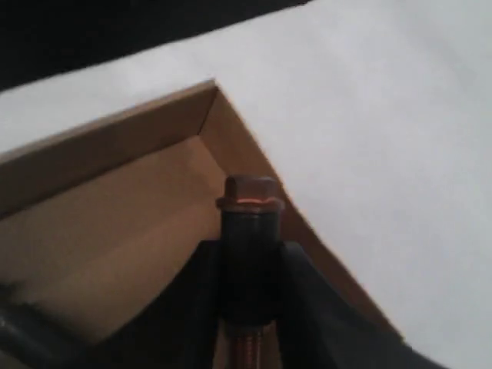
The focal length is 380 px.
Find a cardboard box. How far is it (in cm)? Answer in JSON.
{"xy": [108, 201], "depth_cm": 16.8}
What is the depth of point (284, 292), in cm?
9.9
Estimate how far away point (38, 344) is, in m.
0.127
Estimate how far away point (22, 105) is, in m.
0.168
